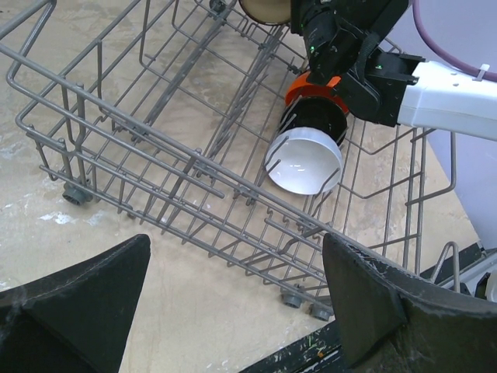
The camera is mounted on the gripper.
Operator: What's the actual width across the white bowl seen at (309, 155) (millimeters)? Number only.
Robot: 117
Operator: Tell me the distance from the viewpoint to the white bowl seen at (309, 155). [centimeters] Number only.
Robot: 48
